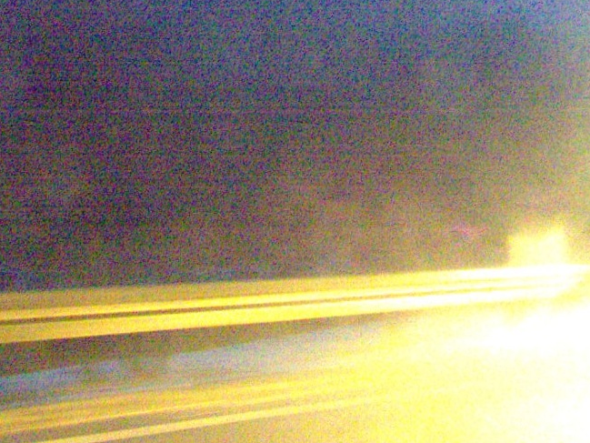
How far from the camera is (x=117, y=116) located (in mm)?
35579

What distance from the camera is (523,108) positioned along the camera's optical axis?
2341 inches

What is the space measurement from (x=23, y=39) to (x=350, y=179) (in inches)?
975

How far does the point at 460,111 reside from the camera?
6172cm

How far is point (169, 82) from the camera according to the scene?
46664 millimetres

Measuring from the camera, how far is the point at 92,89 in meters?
38.0

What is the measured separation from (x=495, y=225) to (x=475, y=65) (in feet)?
34.4

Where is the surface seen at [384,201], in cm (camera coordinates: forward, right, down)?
(5525, 527, -121)

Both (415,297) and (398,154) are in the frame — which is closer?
(415,297)

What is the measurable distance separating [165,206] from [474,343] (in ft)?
129

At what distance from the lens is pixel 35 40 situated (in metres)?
35.7

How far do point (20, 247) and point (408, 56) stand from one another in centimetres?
3353

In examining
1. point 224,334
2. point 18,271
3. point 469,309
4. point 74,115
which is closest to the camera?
point 18,271

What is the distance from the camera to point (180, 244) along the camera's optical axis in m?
44.8

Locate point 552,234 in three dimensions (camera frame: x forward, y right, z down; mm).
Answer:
(63896, 17312, 752)

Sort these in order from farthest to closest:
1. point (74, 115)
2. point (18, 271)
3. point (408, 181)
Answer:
point (408, 181), point (74, 115), point (18, 271)

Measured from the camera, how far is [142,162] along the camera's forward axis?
134 ft

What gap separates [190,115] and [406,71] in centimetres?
1914

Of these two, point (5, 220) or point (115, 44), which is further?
point (115, 44)

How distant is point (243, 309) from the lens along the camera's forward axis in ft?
21.4

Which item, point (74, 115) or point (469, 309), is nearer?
point (469, 309)

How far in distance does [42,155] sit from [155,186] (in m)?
11.1

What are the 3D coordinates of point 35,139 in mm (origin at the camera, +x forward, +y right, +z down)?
(34878, -10359, -3130)
